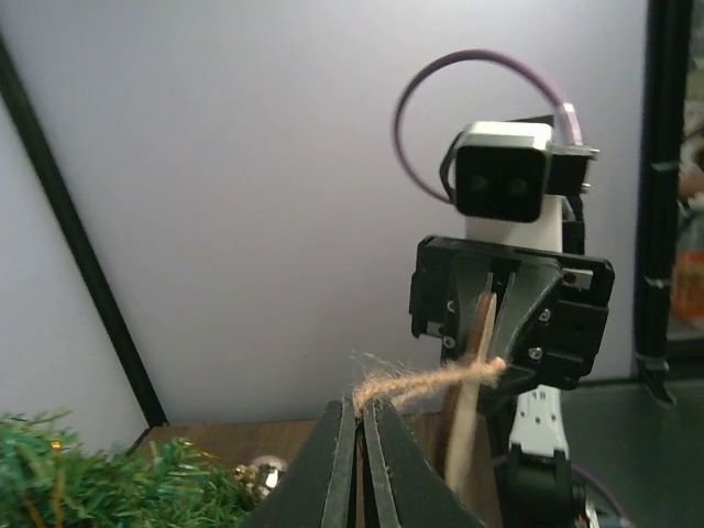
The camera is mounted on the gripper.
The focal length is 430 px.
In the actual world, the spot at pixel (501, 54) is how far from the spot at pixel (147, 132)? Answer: ~596 millimetres.
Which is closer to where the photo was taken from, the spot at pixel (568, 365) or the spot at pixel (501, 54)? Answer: The spot at pixel (568, 365).
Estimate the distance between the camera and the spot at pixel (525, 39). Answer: ~613 millimetres.
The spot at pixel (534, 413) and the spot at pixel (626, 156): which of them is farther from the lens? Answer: The spot at pixel (626, 156).
